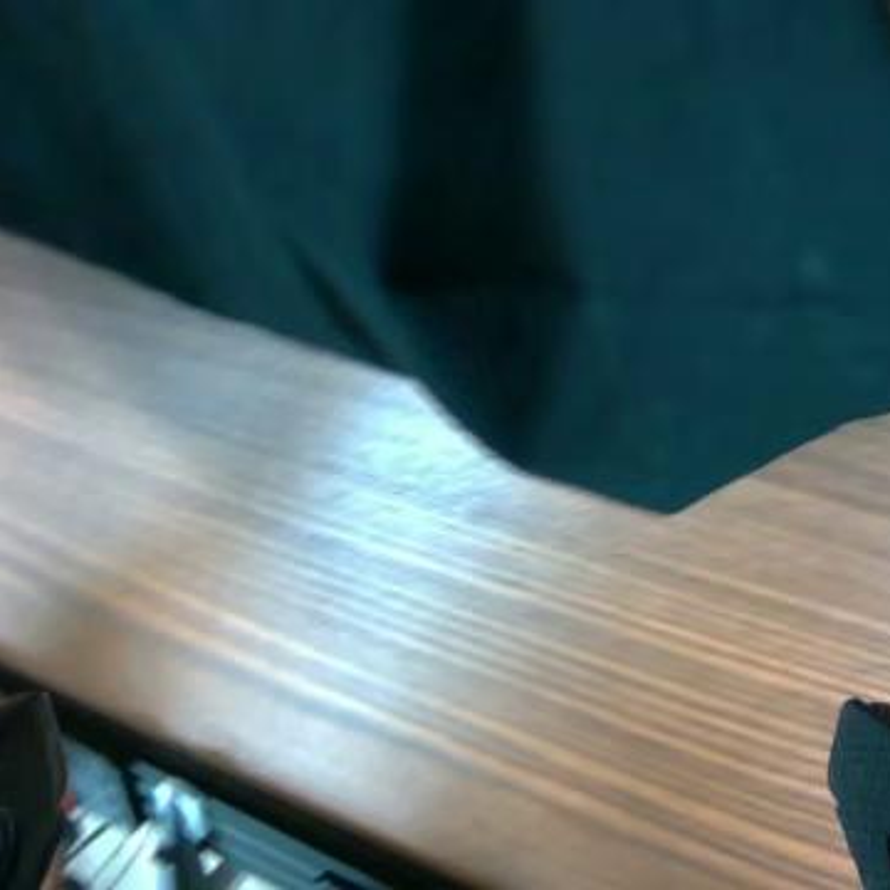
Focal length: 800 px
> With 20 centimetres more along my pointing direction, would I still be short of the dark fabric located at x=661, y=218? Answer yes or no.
no
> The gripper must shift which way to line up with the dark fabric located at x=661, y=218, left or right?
right
